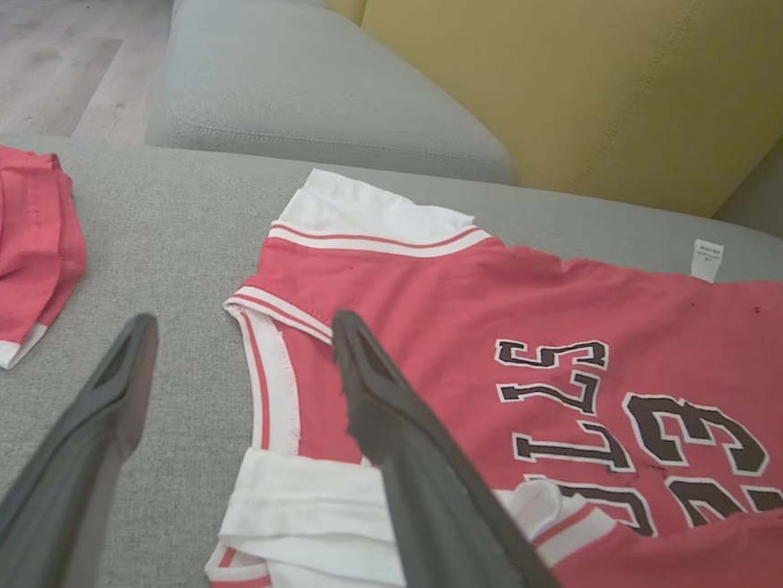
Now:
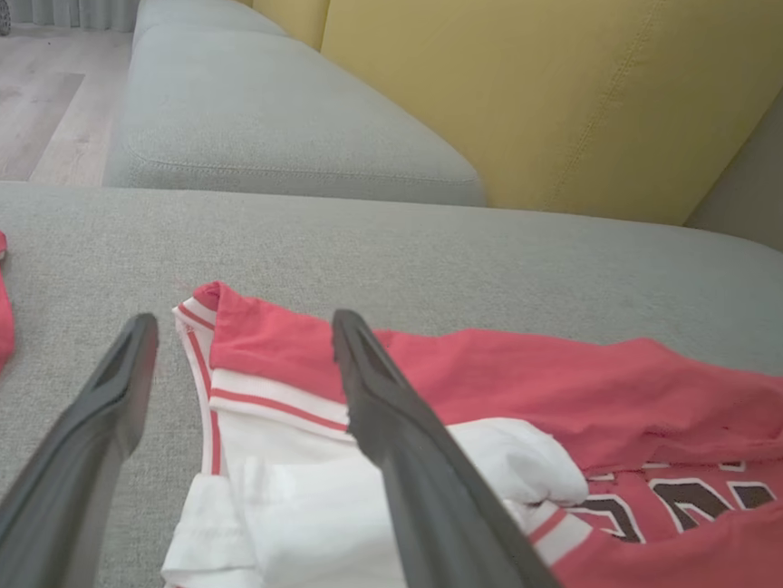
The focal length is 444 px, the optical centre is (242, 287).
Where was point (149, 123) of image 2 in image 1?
[191, 89]
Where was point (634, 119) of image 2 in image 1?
[668, 107]
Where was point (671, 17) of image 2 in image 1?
[713, 7]
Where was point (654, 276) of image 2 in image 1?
[665, 256]
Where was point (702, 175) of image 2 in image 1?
[734, 169]
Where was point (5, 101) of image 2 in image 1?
[46, 63]
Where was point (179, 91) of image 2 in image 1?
[221, 59]
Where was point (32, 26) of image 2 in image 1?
out of view
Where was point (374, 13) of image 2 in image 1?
out of view
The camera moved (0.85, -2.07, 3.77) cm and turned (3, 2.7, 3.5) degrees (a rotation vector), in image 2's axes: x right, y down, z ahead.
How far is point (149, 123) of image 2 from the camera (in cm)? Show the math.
Same point in image 1: (191, 89)
Lens distortion: small
With the camera's turn undone = (191, 89) rotated by (-3, -2.7, -3.5) degrees = (160, 119)
Disparity in x = 160 − 149 = 11 px
Pixels from centre = 160 − 242 = -82 px
Depth = (focal length × move right − pixels from centre × move ahead) ÷ disparity = (444 × 0.85 − (-82) × 3.77) ÷ 11 = (377.4 − (-309.14)) ÷ 11 = 686.54 ÷ 11 = 62.4 cm
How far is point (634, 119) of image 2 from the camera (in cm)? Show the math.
Same point in image 1: (668, 107)
Lens distortion: too large to triangulate
Depth by eye ≈ 54.9 cm
